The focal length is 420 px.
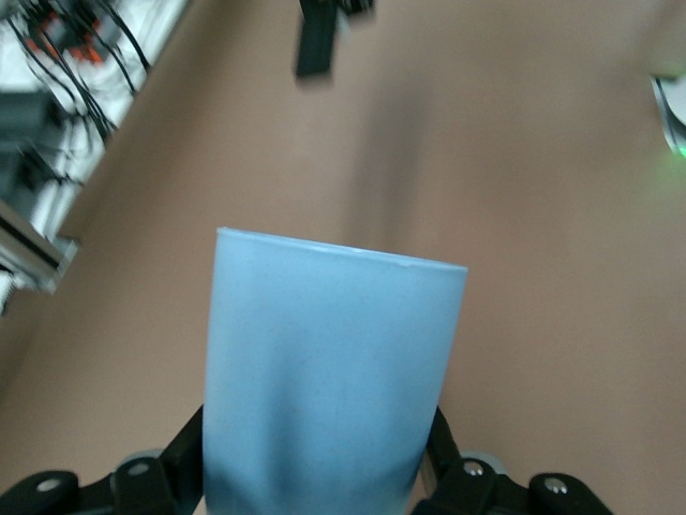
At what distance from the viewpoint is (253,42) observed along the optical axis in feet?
2.384

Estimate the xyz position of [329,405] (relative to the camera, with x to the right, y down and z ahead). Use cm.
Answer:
(-0.4, 3.5, 10.1)

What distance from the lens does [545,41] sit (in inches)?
29.43

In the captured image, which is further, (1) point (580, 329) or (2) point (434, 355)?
(1) point (580, 329)

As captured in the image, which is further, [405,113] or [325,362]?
[405,113]

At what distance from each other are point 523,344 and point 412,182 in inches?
10.40

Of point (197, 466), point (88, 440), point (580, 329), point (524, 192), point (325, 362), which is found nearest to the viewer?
point (325, 362)

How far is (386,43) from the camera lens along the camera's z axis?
726mm

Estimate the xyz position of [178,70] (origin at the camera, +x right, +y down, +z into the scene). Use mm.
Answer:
(-280, -319, 687)

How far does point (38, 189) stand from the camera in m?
0.558

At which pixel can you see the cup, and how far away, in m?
[326, 376], 0.099 m

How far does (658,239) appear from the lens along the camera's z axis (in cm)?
57.5

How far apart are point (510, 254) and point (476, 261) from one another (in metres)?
0.050

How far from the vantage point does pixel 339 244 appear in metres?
0.554

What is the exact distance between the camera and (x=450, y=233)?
1.853 feet

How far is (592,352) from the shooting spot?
50.7 cm

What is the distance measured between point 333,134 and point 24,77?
0.503 metres

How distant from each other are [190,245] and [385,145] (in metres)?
0.317
